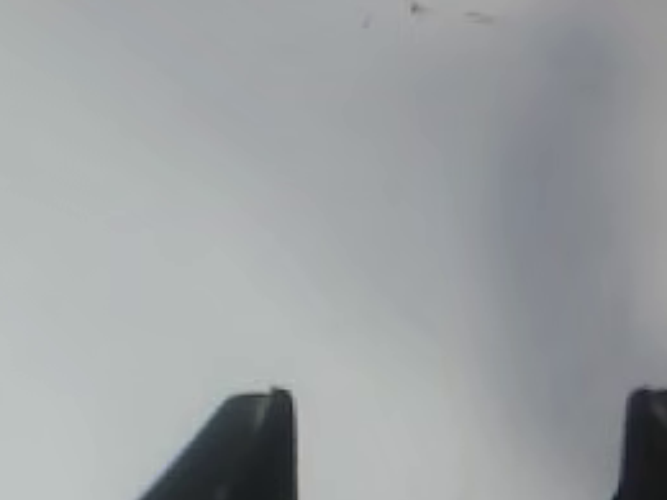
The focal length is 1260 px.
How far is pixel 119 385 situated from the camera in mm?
385

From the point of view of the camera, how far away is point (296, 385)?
15.25 inches

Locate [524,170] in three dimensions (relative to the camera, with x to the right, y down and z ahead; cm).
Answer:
(5.9, -2.4, 38.5)

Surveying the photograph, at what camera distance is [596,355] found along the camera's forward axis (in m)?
0.39

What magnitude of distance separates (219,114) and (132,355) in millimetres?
76

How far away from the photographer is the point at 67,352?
38.5 centimetres

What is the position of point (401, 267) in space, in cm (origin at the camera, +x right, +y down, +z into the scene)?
(2.1, 0.5, 38.7)

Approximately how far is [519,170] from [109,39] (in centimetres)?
13.0

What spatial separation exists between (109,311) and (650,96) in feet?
0.58

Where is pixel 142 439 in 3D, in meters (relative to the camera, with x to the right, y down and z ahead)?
(-0.056, 0.056, 0.386)

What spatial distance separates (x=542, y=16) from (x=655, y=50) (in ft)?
0.12

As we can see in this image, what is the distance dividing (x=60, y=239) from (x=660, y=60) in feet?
0.63

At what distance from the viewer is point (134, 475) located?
386 mm

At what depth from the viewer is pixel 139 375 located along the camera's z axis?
1.265ft

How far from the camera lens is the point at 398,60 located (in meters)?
0.38

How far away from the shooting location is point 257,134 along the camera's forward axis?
15.09 inches

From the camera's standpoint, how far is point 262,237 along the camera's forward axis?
15.17 inches

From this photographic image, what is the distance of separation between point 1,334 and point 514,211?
0.16m
